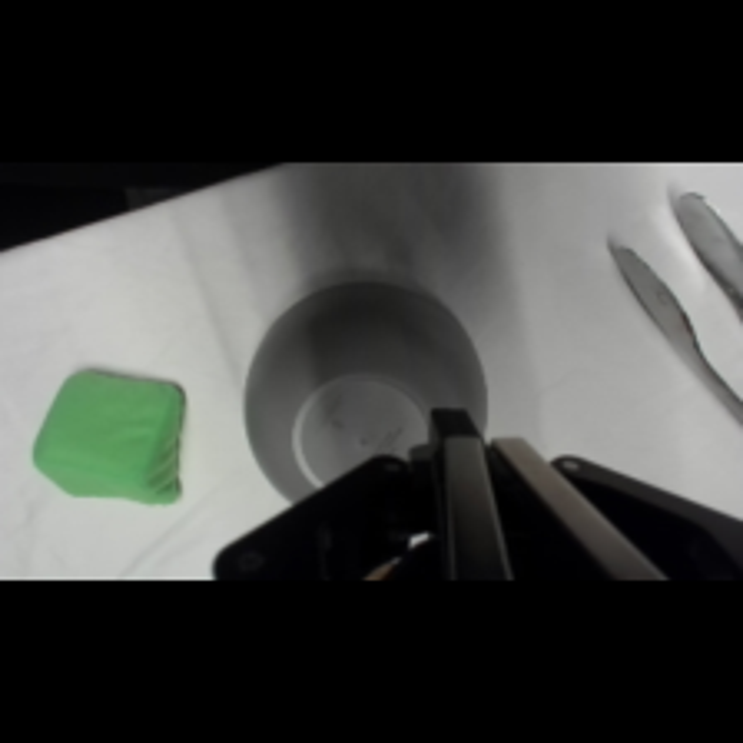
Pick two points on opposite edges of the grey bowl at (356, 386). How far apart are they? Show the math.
Real size: about 14.7 cm
Edge pixels: (248, 418), (465, 337)
Size in the image = sqrt((465 - 248)^2 + (418 - 337)^2) = 232 px
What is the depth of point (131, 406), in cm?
27.4
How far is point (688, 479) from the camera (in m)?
0.312
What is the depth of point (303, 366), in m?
0.232
